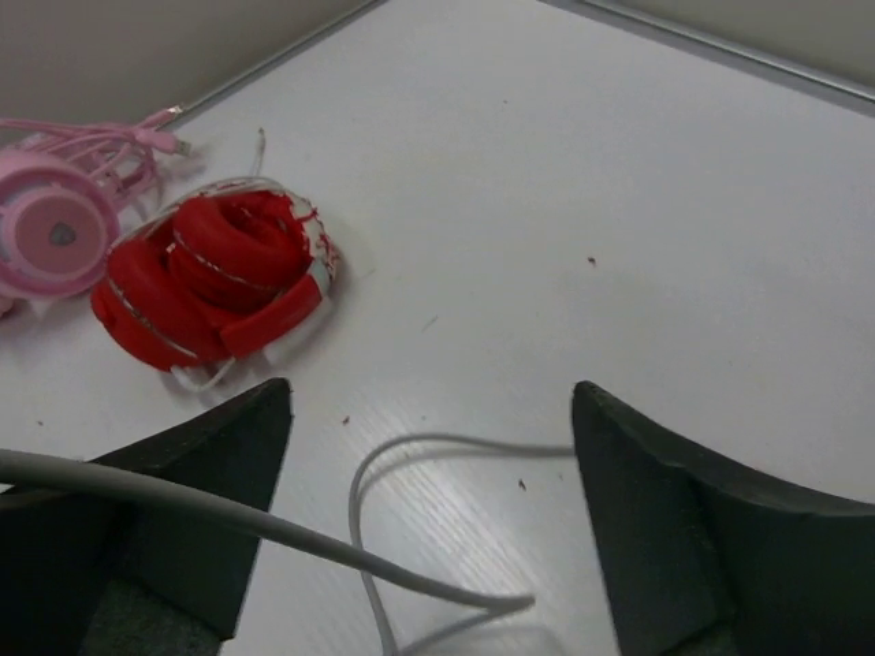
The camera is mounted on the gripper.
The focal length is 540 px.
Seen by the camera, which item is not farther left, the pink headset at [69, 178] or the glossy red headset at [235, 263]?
the glossy red headset

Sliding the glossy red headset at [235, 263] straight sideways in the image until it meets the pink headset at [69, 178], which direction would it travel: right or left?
left

